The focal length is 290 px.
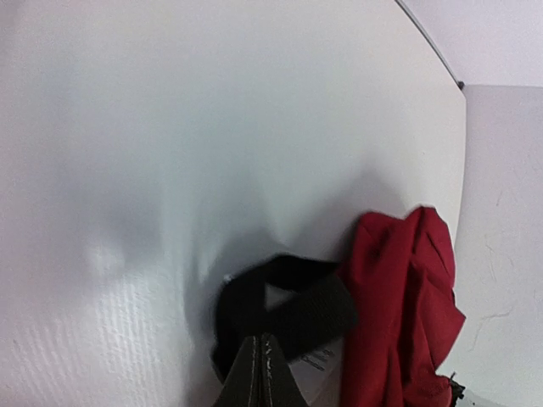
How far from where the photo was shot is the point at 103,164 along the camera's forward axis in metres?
0.104

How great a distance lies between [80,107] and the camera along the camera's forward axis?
0.307ft

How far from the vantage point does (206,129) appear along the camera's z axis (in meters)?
0.134

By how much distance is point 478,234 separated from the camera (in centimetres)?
63.5

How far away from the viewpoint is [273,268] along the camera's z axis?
17.0cm

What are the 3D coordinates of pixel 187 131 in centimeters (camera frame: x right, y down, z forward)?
(-3.5, -3.1, 12.8)

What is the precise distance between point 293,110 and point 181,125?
0.076 meters

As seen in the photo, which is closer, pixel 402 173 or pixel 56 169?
pixel 56 169

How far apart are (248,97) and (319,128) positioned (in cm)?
6.4

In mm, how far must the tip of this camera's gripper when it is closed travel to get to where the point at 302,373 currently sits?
140

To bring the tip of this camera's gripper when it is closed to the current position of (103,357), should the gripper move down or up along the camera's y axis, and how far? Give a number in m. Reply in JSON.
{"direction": "down", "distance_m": 0.024}

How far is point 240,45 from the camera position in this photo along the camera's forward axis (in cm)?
14.0

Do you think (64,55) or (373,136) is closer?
(64,55)

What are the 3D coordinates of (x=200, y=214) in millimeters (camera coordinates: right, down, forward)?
(-31, 8, 139)

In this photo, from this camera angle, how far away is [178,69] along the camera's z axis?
0.120 m

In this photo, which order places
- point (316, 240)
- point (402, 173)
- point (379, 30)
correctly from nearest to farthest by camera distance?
1. point (316, 240)
2. point (379, 30)
3. point (402, 173)

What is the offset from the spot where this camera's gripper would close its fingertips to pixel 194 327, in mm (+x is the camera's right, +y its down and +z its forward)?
(-38, 19, 50)

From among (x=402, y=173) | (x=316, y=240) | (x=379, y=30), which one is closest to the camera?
(x=316, y=240)

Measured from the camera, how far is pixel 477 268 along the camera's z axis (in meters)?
0.638

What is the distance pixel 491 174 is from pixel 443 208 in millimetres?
293

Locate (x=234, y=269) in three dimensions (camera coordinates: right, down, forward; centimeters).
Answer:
(-1.6, 4.0, 15.7)

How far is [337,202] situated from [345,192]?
0.014 meters

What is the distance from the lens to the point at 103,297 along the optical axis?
0.355ft

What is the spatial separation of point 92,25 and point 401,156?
0.311 metres

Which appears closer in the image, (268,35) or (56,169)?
(56,169)

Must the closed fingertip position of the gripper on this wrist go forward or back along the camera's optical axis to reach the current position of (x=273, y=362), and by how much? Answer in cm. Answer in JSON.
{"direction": "back", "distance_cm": 2.0}

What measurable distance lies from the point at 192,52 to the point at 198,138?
4.2 centimetres
